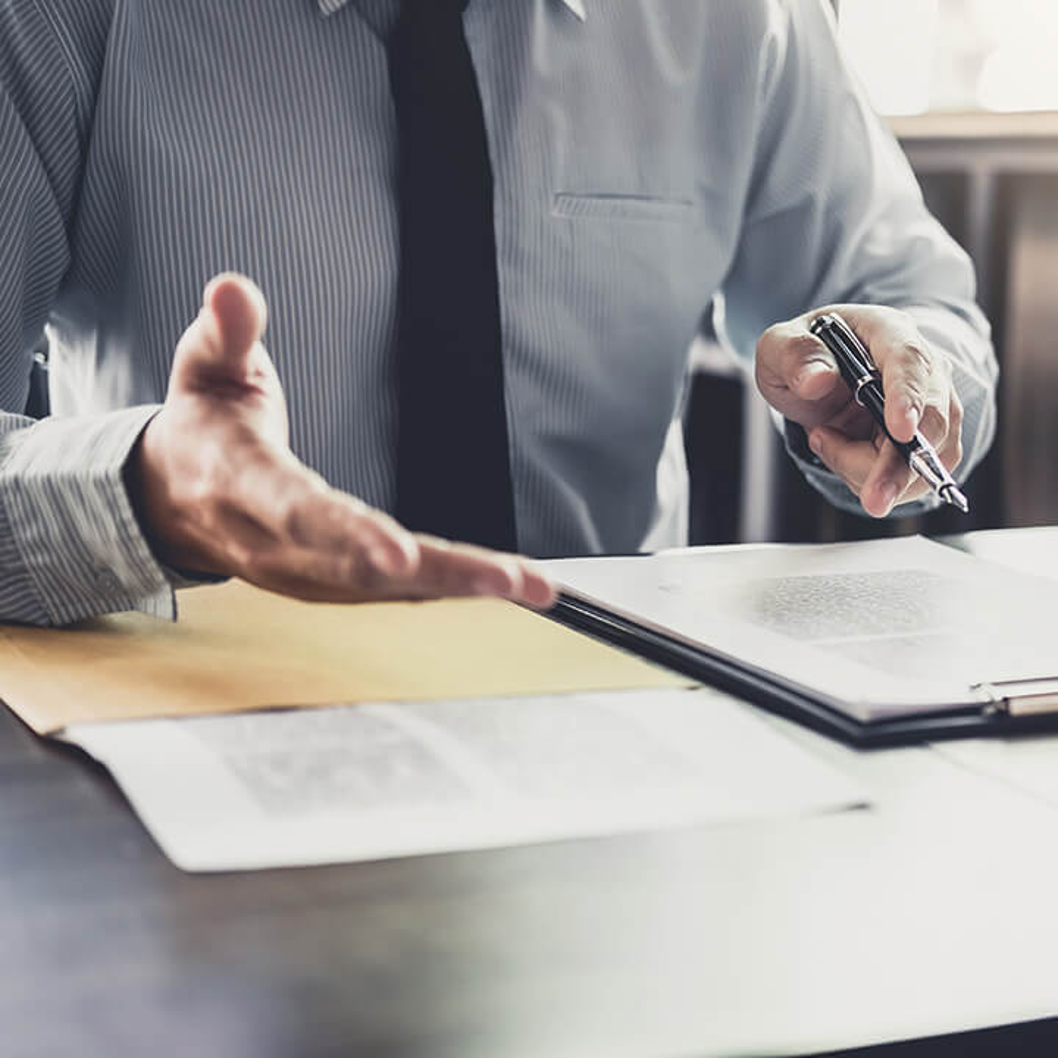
<question>How long is it, the white paper document located at 453,778? Measure in meters.</question>
<answer>0.29</answer>
<question>Depth of the shirt breast pocket from the viewer? Measure in meters.</question>
<answer>1.54</answer>
